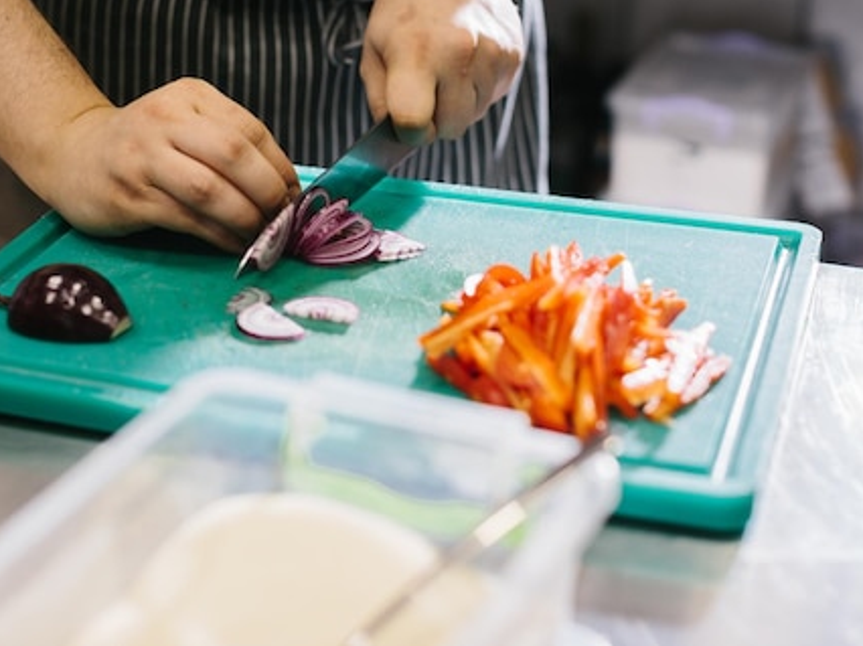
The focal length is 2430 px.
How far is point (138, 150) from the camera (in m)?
1.286
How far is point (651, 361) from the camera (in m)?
1.129
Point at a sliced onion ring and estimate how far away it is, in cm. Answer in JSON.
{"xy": [323, 308], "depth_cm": 121.4}
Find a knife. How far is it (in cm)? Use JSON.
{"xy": [335, 187], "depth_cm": 131.3}
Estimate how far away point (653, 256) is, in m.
1.278
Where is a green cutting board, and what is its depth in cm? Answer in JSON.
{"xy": [387, 325], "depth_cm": 120.6}
